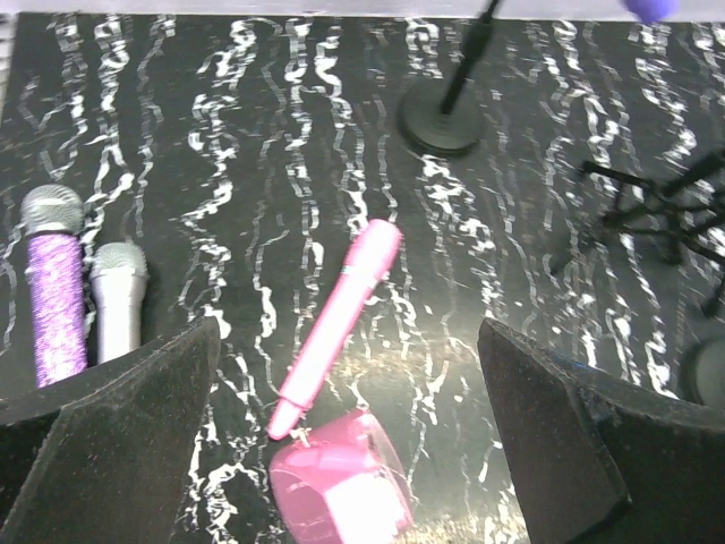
| side offset from the jaws to the tripod seen at (660, 204) | 30.4 cm right |
| side offset from the jaws to the plain purple microphone seen at (51, 209) | 28.8 cm left |
| side offset from the jaws to the silver-grey microphone seen at (119, 274) | 21.6 cm left |
| side offset from the jaws to the pink microphone seen at (370, 255) | 1.8 cm right |
| gripper advance needed to reach the silver-grey microphone seen at (119, 274) | 18.0 cm |
| the tripod seen at (660, 204) forward offset from fingertips along the approach axis | 25.0 cm |
